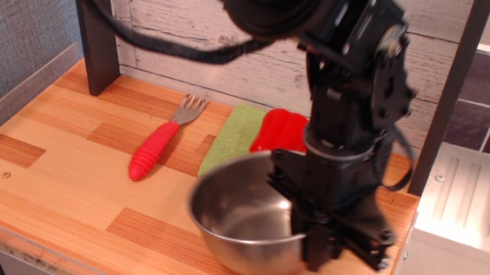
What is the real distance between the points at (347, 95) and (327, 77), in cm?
1.9
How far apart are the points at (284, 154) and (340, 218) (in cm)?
6.4
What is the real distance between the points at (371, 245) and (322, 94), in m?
0.103
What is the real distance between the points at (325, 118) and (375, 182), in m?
0.069
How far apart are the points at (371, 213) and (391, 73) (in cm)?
9.4
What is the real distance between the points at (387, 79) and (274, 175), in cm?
13.1
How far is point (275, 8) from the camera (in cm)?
18.6
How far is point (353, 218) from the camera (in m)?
0.326
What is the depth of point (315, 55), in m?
0.288
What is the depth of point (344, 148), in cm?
29.9
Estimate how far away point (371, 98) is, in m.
0.269
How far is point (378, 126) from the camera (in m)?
0.288
